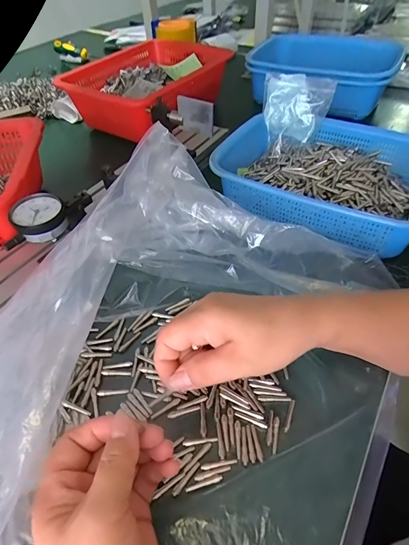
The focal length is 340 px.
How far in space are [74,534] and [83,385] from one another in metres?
0.156

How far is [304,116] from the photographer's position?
0.499m

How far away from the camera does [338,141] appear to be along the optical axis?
51.6cm

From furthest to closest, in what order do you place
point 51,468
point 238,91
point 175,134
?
point 238,91, point 175,134, point 51,468

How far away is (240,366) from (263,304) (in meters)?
0.047

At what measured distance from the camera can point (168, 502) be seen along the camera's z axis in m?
0.254

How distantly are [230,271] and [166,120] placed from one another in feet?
0.979

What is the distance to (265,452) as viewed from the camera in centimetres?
27.3

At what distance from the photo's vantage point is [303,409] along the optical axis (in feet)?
0.963

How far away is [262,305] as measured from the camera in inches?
9.68

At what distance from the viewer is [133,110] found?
558mm

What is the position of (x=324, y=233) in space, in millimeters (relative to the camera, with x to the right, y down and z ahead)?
(147, -48, 413)

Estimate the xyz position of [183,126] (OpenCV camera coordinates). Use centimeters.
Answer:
(-3.4, -22.9, 53.1)

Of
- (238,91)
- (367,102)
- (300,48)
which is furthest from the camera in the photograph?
(238,91)

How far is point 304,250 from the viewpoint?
1.227ft

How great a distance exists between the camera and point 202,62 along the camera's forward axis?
2.389ft

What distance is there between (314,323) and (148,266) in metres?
0.201

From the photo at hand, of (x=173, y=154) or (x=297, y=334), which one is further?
(x=173, y=154)

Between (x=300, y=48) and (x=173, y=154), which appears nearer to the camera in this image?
(x=173, y=154)

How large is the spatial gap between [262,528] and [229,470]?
43mm

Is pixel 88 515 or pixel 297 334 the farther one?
pixel 297 334

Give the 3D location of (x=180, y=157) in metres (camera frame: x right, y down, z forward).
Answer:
(-0.026, -0.124, 0.366)

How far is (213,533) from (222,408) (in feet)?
0.290
